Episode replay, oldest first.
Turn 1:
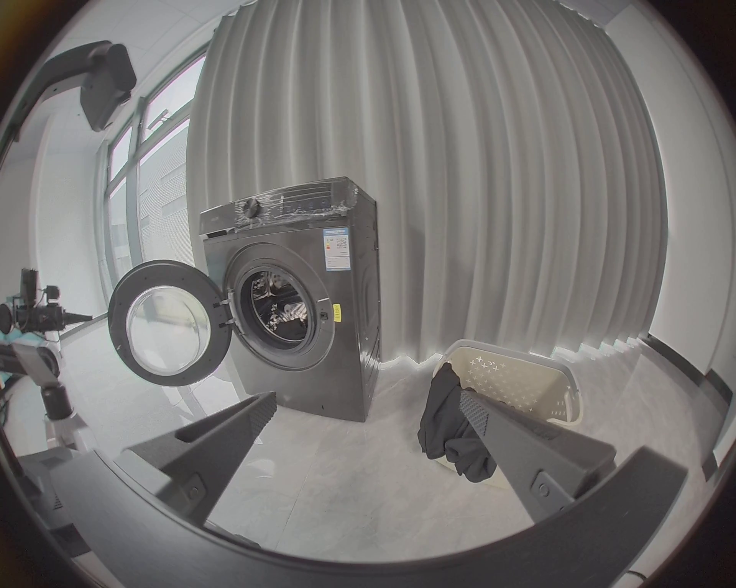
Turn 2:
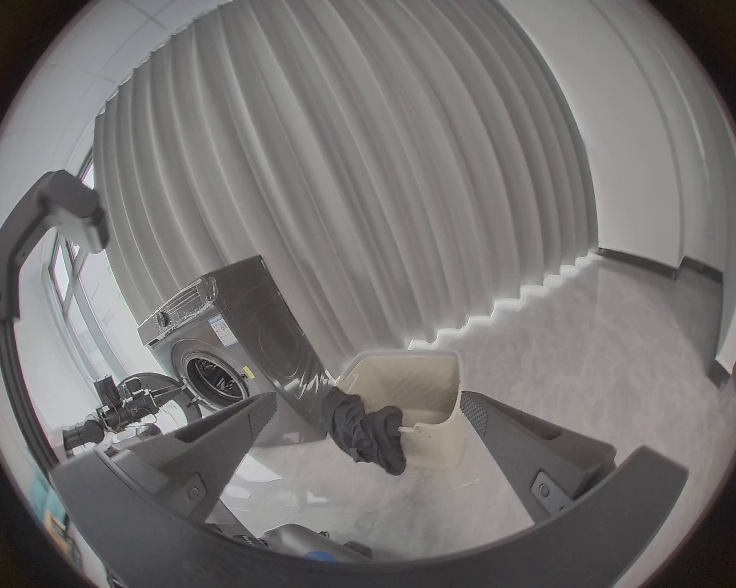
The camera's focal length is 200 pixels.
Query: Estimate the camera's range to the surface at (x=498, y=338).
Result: 37 in
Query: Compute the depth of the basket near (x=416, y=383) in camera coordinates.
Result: 27 in
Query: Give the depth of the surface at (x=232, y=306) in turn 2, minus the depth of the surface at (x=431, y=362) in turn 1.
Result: -19 in
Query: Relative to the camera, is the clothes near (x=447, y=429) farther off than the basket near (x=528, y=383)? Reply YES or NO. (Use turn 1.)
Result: NO
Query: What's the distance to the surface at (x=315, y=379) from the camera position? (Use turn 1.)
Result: 26 in
